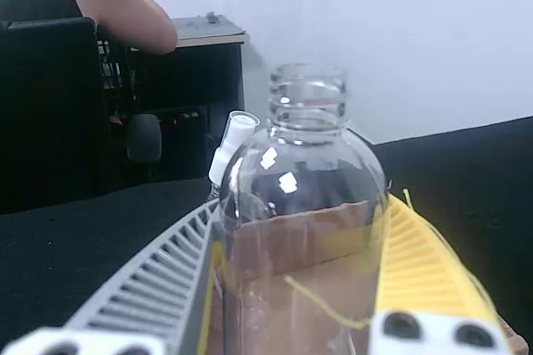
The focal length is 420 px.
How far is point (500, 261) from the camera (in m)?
0.357
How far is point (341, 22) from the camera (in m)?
1.409
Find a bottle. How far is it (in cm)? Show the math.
Location: (302, 201)
Opposite edges: (221, 209), (383, 209)
Span in the image = 383 − 221 = 162 px
True span ≈ 4.1 cm
Distance = focal length × true span / span in the image = 420 × 4.1 / 162 = 10.6 cm
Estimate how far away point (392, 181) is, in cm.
47.8
